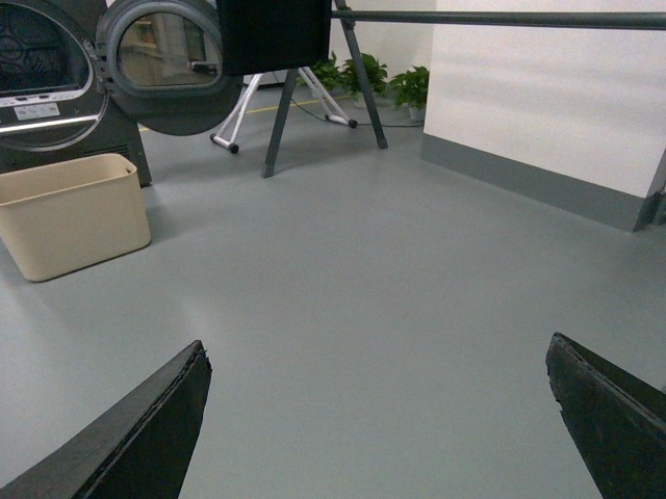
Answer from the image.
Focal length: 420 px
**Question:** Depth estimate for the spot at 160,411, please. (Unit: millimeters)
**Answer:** About 77 mm.

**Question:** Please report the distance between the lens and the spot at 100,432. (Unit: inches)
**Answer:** About 2.7 in.

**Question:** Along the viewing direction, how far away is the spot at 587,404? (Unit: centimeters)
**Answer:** About 8.5 cm.

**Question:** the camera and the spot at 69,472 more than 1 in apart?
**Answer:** Yep.

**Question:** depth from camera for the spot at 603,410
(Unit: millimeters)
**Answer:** About 81 mm.

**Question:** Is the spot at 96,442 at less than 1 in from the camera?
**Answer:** Nope.

